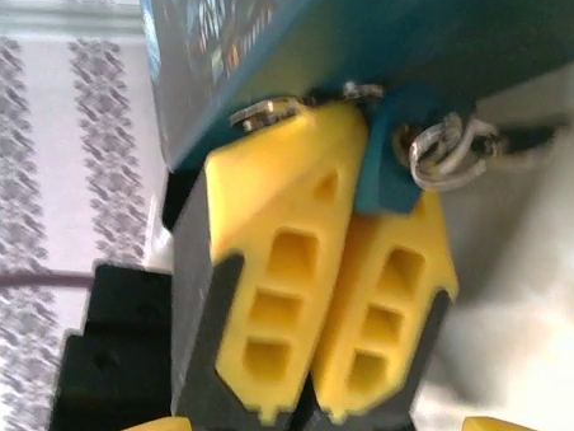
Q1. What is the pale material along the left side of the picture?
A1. White fabric with a grey pattern

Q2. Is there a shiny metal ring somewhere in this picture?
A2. Yes, there is a shiny metal ring near the yellow fingers.

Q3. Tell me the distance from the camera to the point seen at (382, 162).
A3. 0.089 metres.

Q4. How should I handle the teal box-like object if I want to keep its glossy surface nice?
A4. Hold it gently by its edges and avoid scraping the glossy face.

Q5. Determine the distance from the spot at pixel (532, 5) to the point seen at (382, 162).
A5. 0.033 metres.

